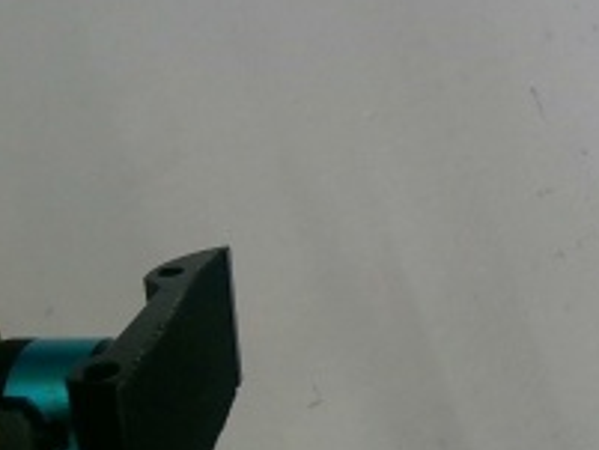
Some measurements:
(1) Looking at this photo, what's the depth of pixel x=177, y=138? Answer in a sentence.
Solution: From where the picture was taken, pixel x=177, y=138 is about 10.9 in away.
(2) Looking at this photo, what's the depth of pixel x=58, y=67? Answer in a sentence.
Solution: From where the picture was taken, pixel x=58, y=67 is about 11.2 in away.
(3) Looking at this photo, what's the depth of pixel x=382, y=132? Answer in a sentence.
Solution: From where the picture was taken, pixel x=382, y=132 is about 10.8 in away.
